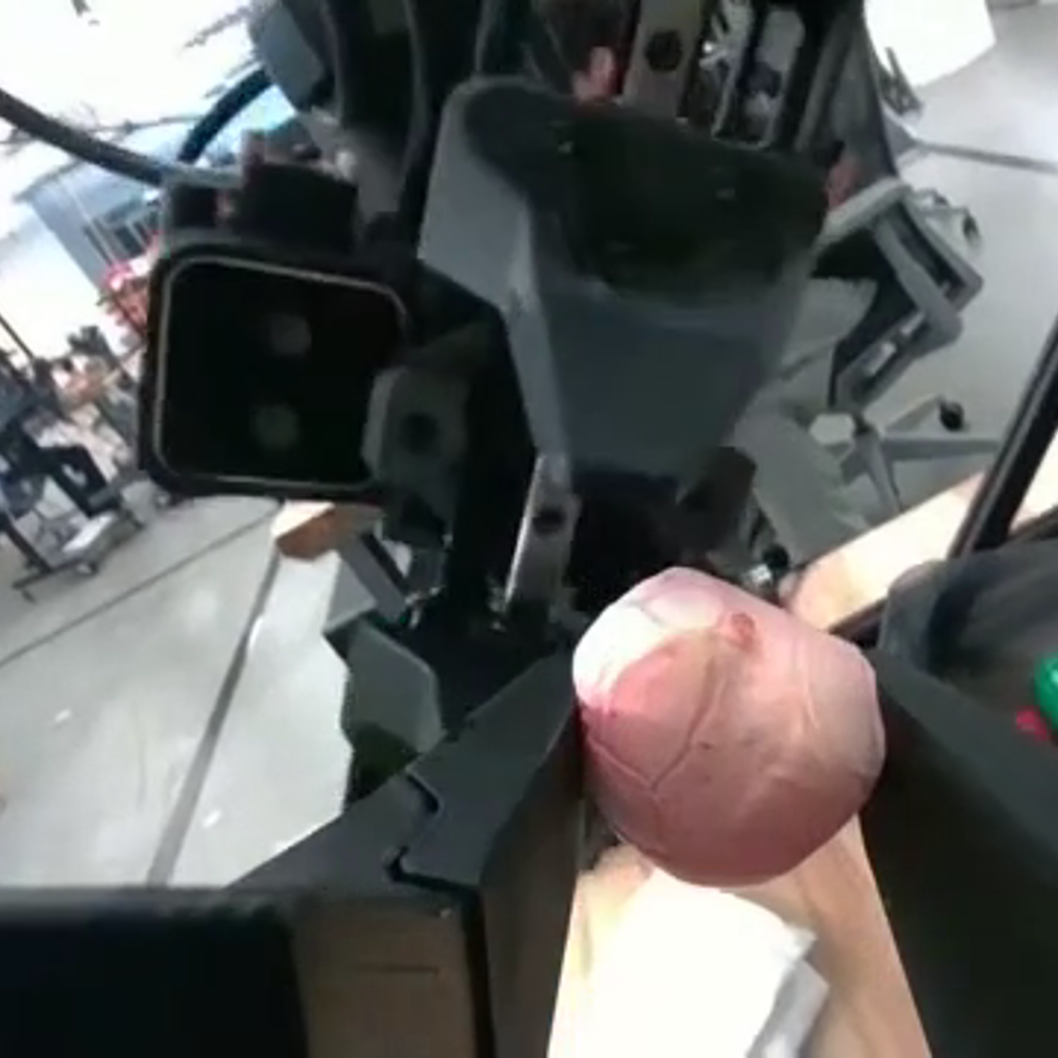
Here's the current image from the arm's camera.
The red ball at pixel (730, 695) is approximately 1.2 inches in width.
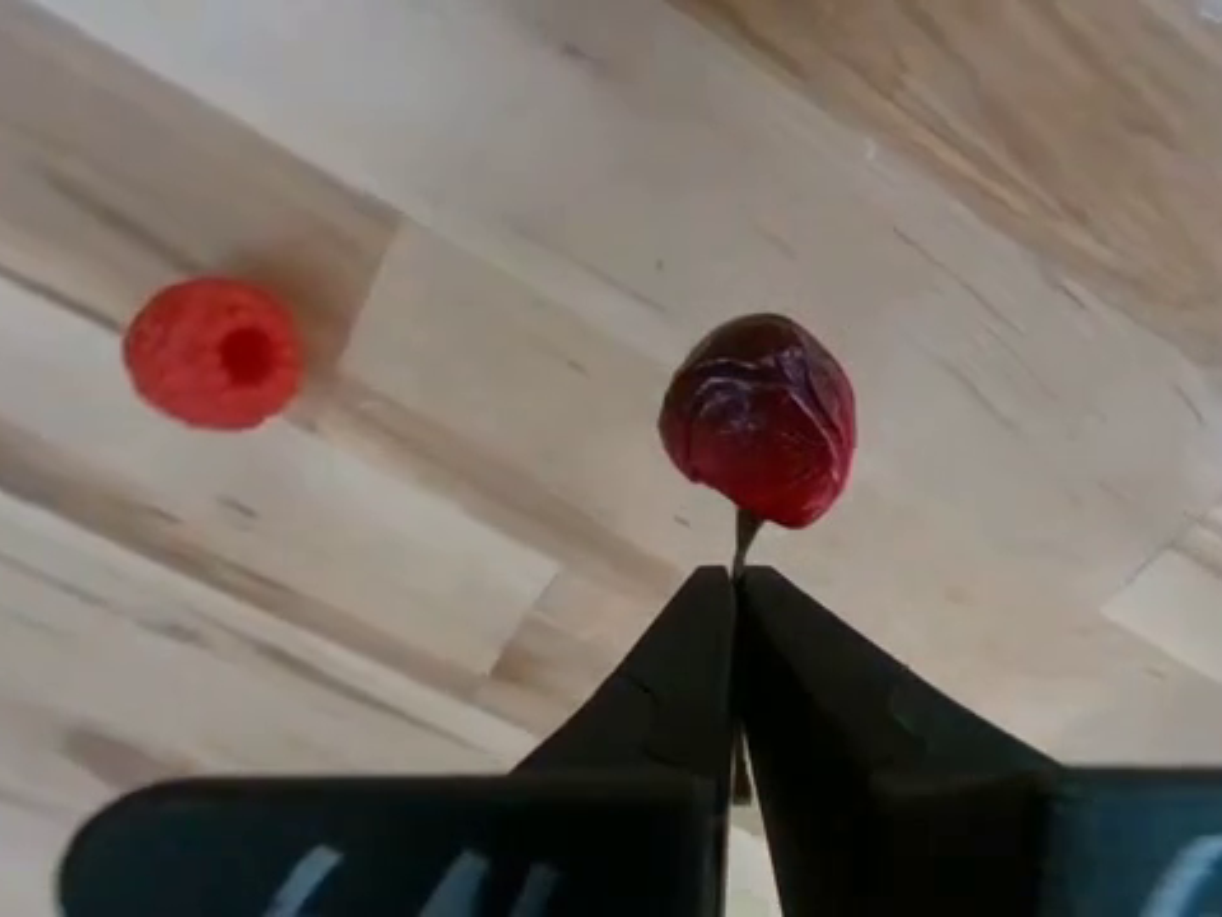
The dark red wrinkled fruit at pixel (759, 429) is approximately 0.9 inches in width.
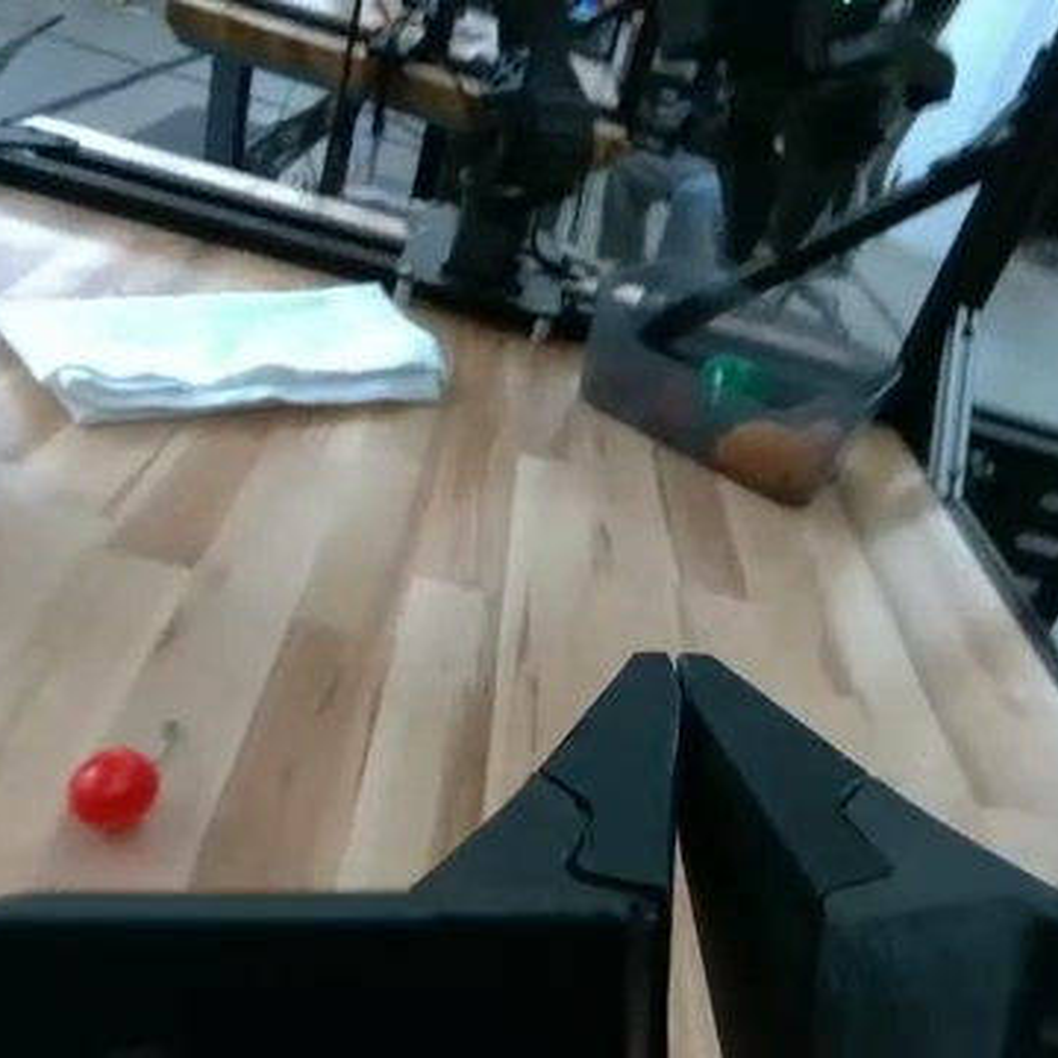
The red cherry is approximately 1.0 inches in width.
